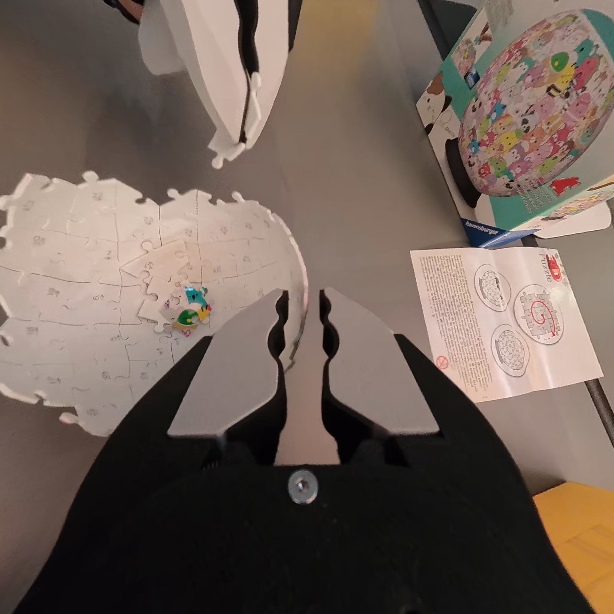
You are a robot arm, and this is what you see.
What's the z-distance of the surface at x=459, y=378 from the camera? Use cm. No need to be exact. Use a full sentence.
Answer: From the lens, the surface at x=459, y=378 is about 24 cm away.
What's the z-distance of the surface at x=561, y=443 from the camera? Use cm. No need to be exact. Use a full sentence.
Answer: From the lens, the surface at x=561, y=443 is about 24 cm away.
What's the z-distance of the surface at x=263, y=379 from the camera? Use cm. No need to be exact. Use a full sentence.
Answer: From the lens, the surface at x=263, y=379 is about 8 cm away.
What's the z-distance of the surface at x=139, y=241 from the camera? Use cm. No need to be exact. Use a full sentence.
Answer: From the lens, the surface at x=139, y=241 is about 16 cm away.
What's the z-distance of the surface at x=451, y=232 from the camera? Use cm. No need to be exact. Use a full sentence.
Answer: From the lens, the surface at x=451, y=232 is about 28 cm away.
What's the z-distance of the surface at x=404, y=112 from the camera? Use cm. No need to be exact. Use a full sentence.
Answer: From the lens, the surface at x=404, y=112 is about 30 cm away.
